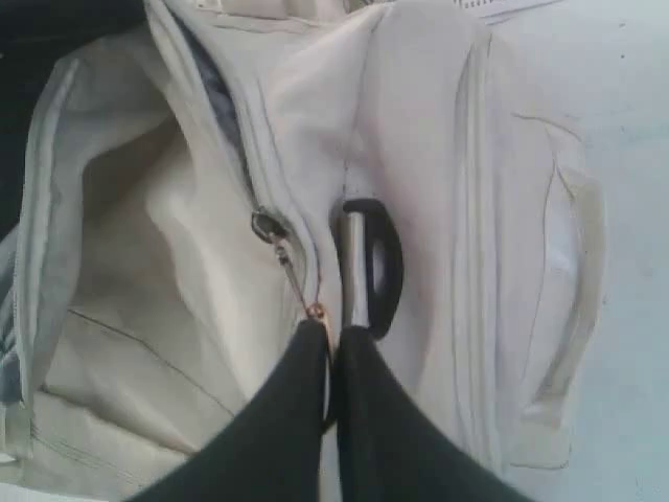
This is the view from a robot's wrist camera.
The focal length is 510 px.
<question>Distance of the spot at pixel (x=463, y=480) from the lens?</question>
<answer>64 millimetres</answer>
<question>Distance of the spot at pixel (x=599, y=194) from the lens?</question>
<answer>324 millimetres</answer>
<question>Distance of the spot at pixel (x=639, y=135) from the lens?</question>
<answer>332 millimetres</answer>
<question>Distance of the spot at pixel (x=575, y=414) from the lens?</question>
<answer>318 millimetres</answer>
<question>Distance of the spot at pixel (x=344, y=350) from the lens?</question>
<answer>103 millimetres</answer>
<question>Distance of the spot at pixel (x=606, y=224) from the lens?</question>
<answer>327 millimetres</answer>
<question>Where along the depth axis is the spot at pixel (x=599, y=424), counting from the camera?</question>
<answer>315 millimetres</answer>
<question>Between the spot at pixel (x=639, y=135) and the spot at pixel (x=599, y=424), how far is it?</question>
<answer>182 millimetres</answer>
